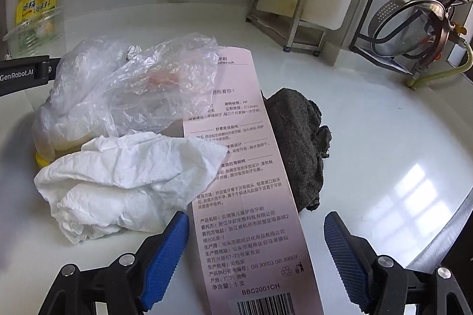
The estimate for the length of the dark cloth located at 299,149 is 7 centimetres.
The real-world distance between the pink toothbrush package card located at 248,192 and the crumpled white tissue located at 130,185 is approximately 6 centimetres.
